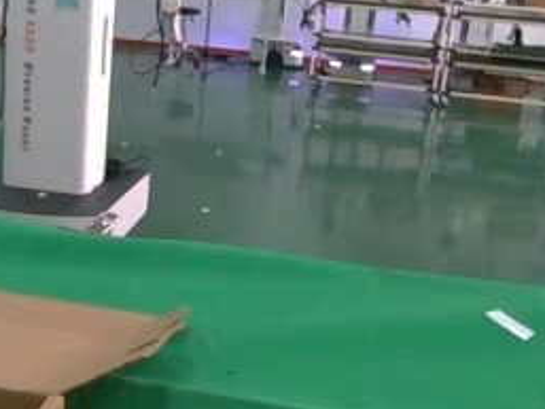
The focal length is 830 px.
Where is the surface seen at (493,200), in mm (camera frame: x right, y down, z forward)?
(1032, -20, 4028)

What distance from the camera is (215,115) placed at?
16.490 ft

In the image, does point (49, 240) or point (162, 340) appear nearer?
point (162, 340)

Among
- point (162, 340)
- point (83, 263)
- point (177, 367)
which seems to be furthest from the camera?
point (83, 263)

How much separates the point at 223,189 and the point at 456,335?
3091mm

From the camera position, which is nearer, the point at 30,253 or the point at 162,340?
the point at 162,340

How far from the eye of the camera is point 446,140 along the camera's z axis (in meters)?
5.028

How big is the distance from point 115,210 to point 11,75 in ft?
1.722

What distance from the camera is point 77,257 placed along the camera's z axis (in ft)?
2.448

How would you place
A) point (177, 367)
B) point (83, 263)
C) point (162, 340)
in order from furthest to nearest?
point (83, 263), point (177, 367), point (162, 340)

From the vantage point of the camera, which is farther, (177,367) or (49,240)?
(49,240)

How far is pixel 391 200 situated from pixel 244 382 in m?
3.356

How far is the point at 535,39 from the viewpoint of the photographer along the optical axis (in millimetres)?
6234

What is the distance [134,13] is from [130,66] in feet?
1.282

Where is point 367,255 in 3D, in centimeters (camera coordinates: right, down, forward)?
(35.2, 19.1, 317.6)

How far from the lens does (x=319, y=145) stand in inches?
182.43

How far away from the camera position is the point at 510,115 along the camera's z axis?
5856 millimetres

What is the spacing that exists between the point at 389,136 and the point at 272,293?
14.181 ft

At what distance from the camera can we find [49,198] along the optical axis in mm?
2546

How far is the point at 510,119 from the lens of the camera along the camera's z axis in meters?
5.706

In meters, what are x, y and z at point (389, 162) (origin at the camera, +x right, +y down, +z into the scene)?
(0.604, -0.223, 4.444)

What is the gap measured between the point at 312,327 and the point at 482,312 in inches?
6.19

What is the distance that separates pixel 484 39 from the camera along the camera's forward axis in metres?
6.274
